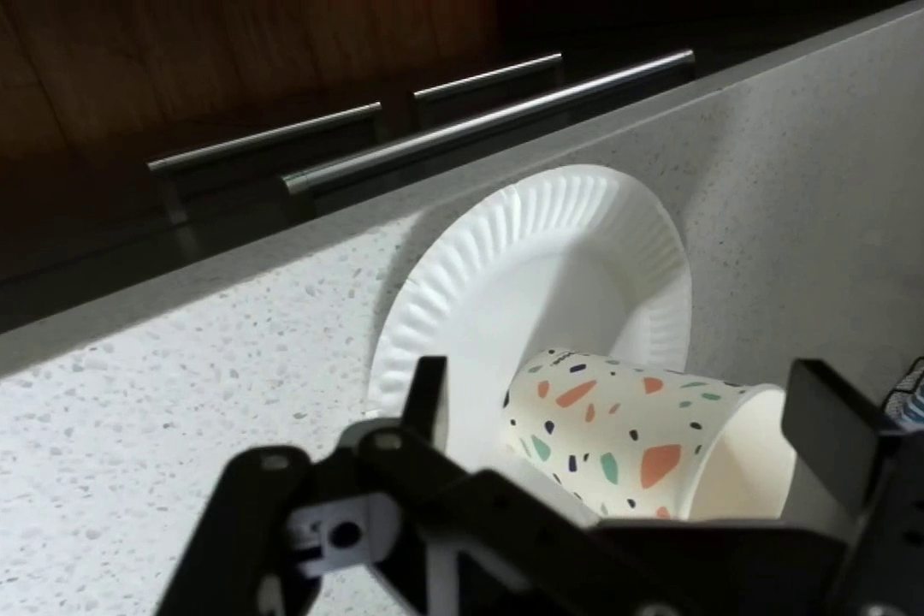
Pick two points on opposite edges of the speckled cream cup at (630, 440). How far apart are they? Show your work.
Real size ≈ 13.1 cm
Opposite edges: (501, 418), (793, 469)
Apparent size = √((793 − 501)² + (469 − 418)²) = 296 px
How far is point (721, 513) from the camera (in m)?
0.280
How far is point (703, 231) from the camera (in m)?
0.393
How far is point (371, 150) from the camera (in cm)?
30.6
